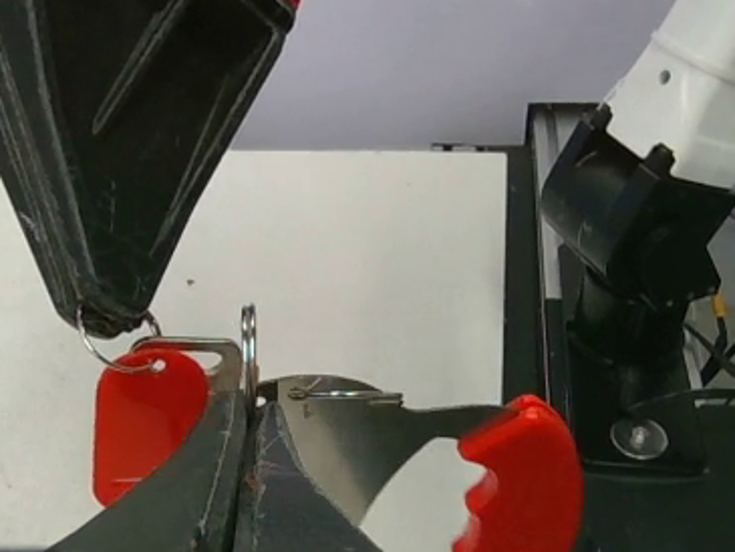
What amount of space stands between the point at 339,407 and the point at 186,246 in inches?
19.73

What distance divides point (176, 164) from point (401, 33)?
597 mm

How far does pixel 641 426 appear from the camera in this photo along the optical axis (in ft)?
1.522

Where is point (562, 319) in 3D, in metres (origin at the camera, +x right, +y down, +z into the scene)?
(0.128, 0.029, 0.542)

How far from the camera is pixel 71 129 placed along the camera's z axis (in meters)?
0.148

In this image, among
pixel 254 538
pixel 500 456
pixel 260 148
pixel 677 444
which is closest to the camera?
pixel 254 538

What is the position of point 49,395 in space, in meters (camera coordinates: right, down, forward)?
(-0.215, 0.081, 0.511)

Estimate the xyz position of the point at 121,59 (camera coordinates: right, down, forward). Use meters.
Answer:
(-0.050, -0.044, 0.159)

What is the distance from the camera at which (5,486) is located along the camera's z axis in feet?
1.493

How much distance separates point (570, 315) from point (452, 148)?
27.7 cm

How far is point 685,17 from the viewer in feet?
1.283

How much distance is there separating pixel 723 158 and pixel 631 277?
72mm

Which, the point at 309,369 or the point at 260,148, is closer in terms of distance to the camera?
the point at 309,369

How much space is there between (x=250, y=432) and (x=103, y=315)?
1.66 inches

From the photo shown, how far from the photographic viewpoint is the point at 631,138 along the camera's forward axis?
1.364 feet

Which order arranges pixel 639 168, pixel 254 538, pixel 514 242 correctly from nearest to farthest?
1. pixel 254 538
2. pixel 639 168
3. pixel 514 242

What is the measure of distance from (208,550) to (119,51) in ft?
0.383

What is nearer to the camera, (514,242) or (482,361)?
(482,361)

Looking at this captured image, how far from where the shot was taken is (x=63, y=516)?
437mm

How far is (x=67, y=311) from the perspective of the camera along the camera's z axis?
0.147 metres

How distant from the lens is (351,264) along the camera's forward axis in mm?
604

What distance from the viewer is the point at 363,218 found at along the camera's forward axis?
649 mm
